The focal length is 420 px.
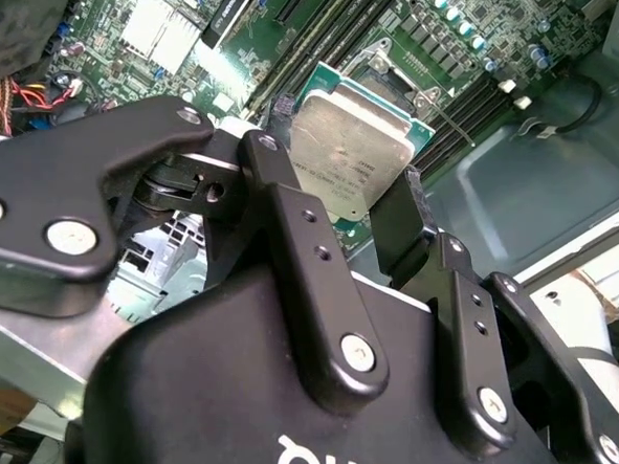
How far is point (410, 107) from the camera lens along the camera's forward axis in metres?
0.33

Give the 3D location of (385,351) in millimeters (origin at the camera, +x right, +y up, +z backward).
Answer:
(15, -23, -81)

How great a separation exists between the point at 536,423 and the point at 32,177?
11.8 centimetres

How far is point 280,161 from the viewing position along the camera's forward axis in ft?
0.36

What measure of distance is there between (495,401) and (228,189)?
79 millimetres

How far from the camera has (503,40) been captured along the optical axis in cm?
29.7

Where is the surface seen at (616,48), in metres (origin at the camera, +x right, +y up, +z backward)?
(0.182, 0.109, -0.241)

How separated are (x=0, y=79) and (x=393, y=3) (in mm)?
263

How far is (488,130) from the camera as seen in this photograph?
33.9 centimetres

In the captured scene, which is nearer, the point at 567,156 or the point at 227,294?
the point at 227,294

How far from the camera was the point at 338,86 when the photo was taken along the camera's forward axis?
0.14 m

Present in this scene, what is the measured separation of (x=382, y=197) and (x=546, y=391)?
83mm

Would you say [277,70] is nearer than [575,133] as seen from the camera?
No

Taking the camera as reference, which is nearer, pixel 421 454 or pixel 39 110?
pixel 421 454

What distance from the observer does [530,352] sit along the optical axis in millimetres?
109

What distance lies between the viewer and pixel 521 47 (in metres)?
0.30

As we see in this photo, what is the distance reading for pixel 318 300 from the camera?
72 mm
